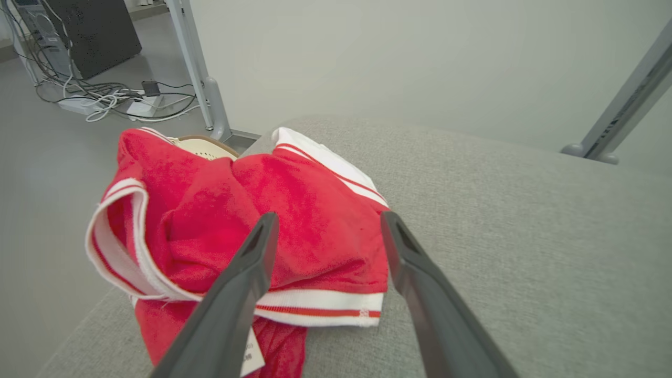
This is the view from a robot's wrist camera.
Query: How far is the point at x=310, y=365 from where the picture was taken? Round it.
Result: 5 inches
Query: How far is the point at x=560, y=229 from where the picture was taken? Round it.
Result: 8 inches
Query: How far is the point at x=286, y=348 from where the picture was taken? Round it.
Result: 5 inches
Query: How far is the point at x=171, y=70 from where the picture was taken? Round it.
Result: 55 inches
